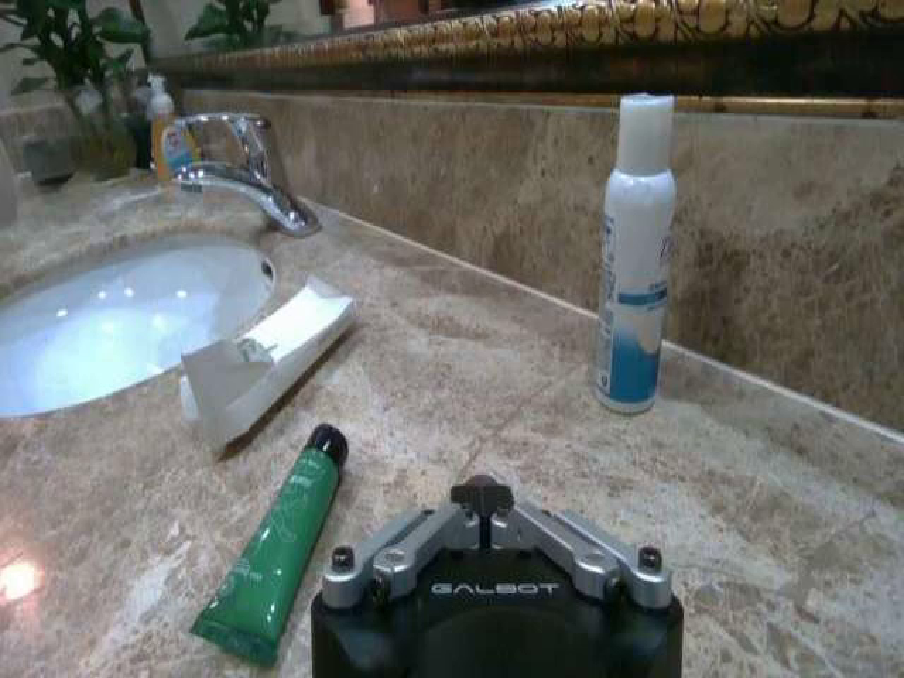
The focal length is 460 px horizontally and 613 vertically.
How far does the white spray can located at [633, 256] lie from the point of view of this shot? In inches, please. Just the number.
10.1

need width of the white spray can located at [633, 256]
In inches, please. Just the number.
1.4

